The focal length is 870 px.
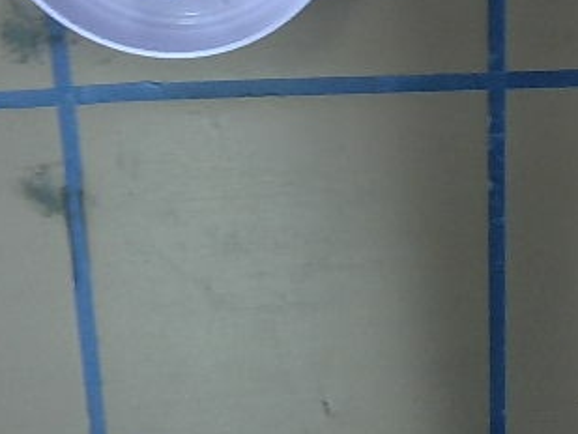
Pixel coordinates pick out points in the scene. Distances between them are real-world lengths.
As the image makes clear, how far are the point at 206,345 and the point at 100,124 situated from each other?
0.143 metres

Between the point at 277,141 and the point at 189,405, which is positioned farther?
the point at 189,405

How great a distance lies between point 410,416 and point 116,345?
180mm

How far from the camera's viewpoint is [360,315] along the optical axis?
51.5cm

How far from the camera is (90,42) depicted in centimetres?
48.1

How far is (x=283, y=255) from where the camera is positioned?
508 millimetres

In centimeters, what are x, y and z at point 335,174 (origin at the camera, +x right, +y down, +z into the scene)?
(2.7, -2.4, 49.3)

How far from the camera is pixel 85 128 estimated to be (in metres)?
0.494

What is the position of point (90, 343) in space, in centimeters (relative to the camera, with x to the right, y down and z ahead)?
(-11.6, 7.4, 52.8)

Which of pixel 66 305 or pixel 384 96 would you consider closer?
pixel 384 96

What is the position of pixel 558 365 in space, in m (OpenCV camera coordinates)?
(0.162, 0.089, 0.516)

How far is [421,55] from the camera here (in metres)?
0.473

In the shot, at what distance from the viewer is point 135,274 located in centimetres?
51.5

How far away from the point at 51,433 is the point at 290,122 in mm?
239

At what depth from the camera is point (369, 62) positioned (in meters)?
0.475

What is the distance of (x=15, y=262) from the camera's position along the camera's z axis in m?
0.517

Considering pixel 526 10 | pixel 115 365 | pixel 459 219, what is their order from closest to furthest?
pixel 526 10, pixel 459 219, pixel 115 365

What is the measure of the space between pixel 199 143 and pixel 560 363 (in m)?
0.251

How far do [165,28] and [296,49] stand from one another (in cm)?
7.2

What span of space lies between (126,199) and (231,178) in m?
0.061

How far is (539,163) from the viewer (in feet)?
1.592

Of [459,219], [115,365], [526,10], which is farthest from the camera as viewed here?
[115,365]

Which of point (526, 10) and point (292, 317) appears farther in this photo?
point (292, 317)
